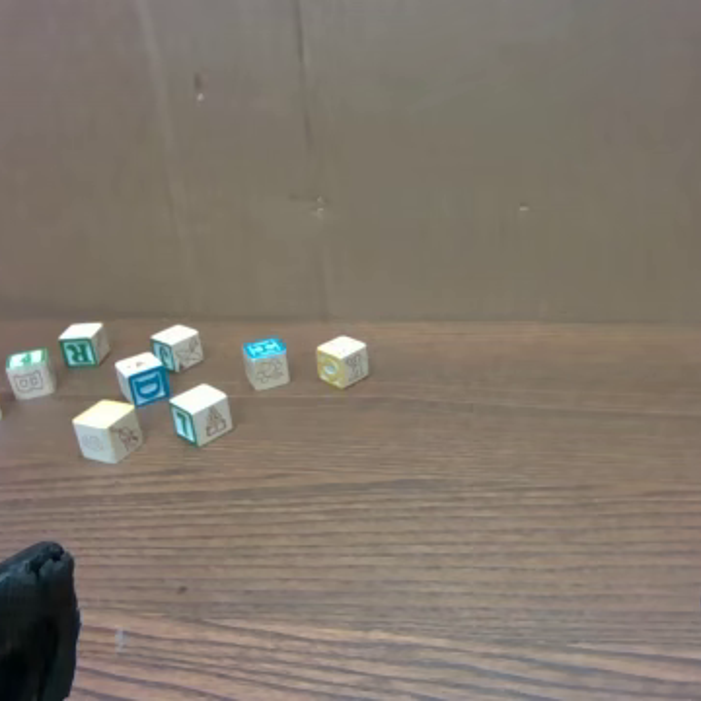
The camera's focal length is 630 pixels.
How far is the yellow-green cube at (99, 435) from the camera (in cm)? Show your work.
Physical size ≈ 4.4 cm
Opposite edges: (78, 446), (138, 417)
Apparent size = √((138 - 78)² + (446 - 417)²) = 67 px
Distance = focal length × physical size / apparent size = 630 × 4.4 / 67 = 41.4 cm
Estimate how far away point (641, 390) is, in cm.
50.4
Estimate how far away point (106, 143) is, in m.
0.612
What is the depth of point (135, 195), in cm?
63.2
